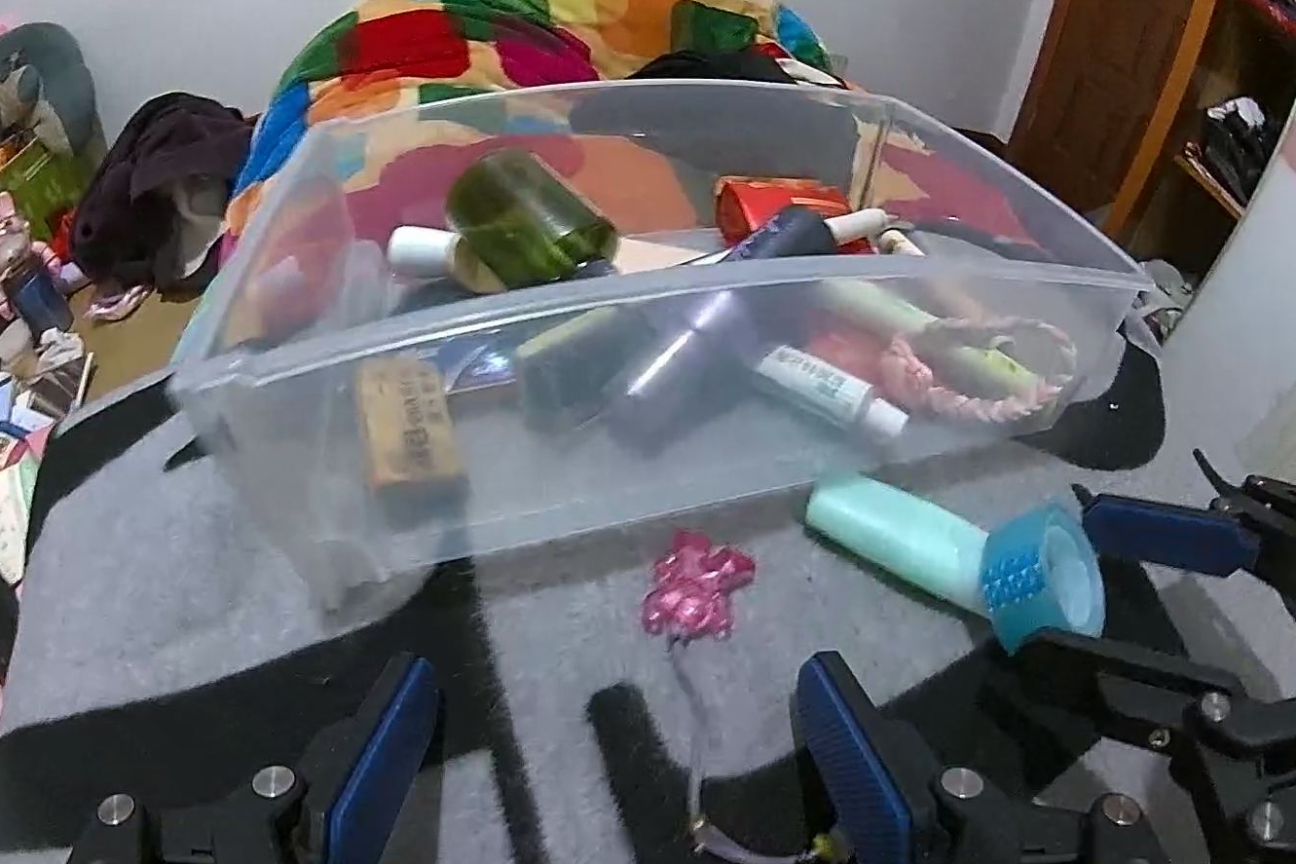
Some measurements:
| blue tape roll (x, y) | <1048, 584> |
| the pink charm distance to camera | 141 mm |
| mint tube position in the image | <892, 536> |
